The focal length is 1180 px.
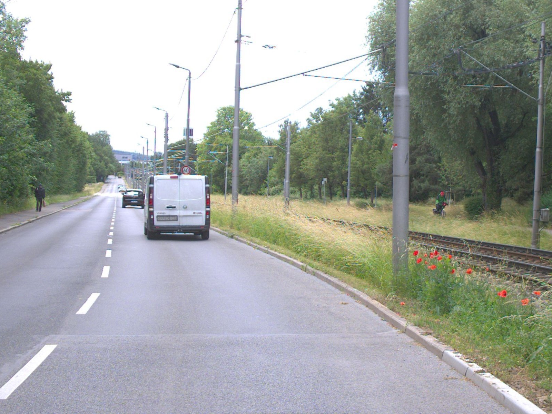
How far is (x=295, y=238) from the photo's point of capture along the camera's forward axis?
2923cm

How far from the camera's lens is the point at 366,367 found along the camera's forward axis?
10151 mm

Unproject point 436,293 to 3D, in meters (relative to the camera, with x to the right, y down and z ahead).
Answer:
(1.87, 1.00, 13.77)

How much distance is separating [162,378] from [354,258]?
460 inches

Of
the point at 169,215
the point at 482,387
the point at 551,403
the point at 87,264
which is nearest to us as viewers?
the point at 551,403

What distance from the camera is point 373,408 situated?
831 centimetres

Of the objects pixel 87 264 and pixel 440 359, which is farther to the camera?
pixel 87 264

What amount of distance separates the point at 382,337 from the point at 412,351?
1001mm

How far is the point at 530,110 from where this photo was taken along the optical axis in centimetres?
7146

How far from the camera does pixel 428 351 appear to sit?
36.8 feet

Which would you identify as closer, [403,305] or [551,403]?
[551,403]

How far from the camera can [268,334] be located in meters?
12.7

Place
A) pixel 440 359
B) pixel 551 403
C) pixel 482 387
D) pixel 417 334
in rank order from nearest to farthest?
pixel 551 403 < pixel 482 387 < pixel 440 359 < pixel 417 334

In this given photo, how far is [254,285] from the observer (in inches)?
742

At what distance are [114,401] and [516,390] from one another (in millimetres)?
2941

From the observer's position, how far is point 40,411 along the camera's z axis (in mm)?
8248

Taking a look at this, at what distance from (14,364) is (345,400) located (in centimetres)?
333

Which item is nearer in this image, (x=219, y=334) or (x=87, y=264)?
(x=219, y=334)

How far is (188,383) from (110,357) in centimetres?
164

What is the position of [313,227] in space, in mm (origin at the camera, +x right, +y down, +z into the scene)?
(791, 436, 25092)

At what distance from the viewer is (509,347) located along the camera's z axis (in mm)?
10363

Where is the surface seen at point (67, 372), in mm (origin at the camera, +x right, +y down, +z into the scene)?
(-1753, 1379, 9945)

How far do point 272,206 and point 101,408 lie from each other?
24700mm
